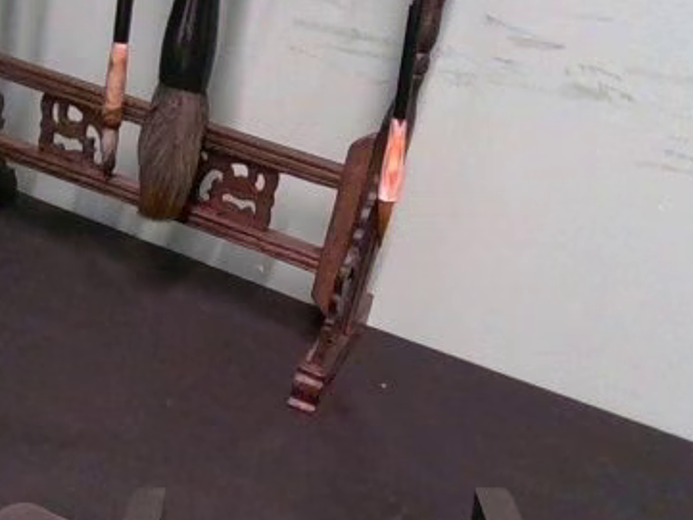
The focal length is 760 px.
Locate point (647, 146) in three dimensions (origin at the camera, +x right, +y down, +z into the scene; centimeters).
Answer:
(14.1, -5.3, 36.7)

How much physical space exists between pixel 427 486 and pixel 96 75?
0.308 meters

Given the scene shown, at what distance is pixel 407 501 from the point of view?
0.320 metres

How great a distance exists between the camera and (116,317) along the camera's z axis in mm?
391

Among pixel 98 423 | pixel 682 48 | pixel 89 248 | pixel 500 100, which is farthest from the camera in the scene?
pixel 89 248

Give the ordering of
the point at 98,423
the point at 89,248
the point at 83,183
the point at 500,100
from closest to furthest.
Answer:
the point at 98,423
the point at 500,100
the point at 83,183
the point at 89,248

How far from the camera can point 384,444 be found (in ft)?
1.153

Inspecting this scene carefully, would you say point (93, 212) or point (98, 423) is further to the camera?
point (93, 212)

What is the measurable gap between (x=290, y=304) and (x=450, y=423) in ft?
0.404

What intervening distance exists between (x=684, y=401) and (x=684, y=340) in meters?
0.035

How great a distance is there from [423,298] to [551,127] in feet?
0.379

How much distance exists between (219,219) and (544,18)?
18.5cm

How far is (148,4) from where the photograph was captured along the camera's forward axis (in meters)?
0.425

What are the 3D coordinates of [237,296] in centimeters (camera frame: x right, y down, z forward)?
(-6.5, 2.1, 44.1)

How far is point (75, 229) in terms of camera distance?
46.8 centimetres

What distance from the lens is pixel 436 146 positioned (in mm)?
399

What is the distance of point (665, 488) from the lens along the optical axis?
1.205ft

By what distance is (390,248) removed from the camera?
0.426 meters

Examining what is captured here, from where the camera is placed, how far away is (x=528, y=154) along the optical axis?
0.386 metres

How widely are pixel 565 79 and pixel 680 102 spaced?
52 mm

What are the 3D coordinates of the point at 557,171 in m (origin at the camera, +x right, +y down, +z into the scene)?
(0.104, -0.044, 0.384)

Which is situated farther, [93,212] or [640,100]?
[93,212]

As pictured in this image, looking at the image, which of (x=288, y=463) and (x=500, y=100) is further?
(x=500, y=100)
